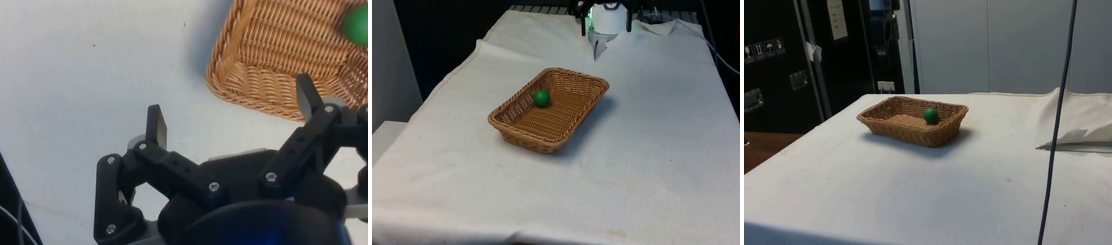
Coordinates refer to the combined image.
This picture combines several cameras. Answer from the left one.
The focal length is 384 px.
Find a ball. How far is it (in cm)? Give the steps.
Position in the image: (363, 23)
Edge pixels: (360, 3), (360, 46)
Apparent size = 46 - 3 = 43 px
True size: about 4.4 cm
Depth = focal length * true size / apparent size = 384 * 4.4 / 43 = 39.3 cm
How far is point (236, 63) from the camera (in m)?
0.465
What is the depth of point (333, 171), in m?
0.595
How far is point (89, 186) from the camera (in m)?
0.648
